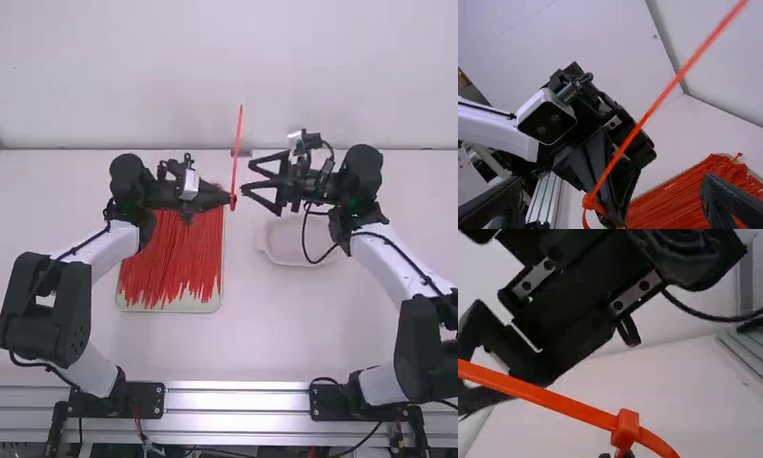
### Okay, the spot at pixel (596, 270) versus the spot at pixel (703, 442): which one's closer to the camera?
The spot at pixel (596, 270).

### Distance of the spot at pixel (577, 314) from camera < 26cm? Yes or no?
Yes.

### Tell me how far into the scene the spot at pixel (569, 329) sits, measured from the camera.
About 18.1cm.

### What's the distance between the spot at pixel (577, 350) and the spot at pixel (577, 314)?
About 2.2cm.

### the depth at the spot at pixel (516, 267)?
About 85.7cm.

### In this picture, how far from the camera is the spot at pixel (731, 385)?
About 64.8cm.

